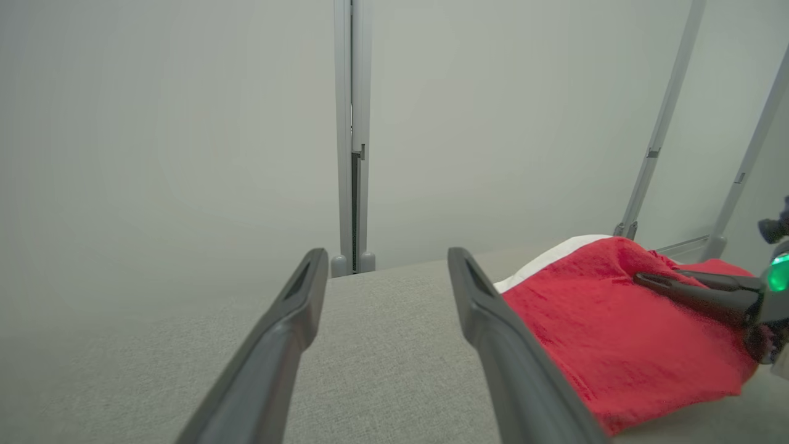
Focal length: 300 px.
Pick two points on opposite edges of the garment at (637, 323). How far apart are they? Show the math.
Actual size ≈ 15.9 cm
Opposite edges: (610, 237), (667, 413)
Size in the image = √((667 − 610)² + (413 − 237)²) = 185 px
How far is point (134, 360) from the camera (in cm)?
26.5
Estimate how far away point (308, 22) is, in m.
0.537
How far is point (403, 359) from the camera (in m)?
0.270
